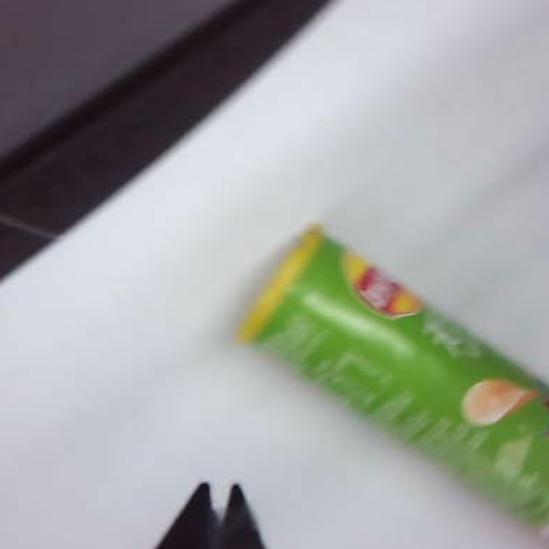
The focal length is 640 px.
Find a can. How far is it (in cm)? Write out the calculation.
Pixel: (331, 314)
Endpoints: (439, 460), (507, 358)
Size in the image = √((507 − 439)² + (460 − 358)²) = 123 px
Physical size ≈ 5.5 cm
Depth = focal length × physical size / size in the image = 640 × 5.5 / 123 = 28.6 cm
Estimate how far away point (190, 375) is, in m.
0.33
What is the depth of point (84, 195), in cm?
100.0
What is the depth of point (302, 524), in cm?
32.4
